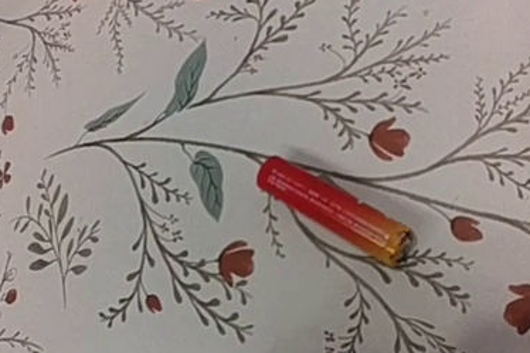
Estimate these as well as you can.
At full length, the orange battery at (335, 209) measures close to 1.7 in.
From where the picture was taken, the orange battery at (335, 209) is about 4.6 in away.
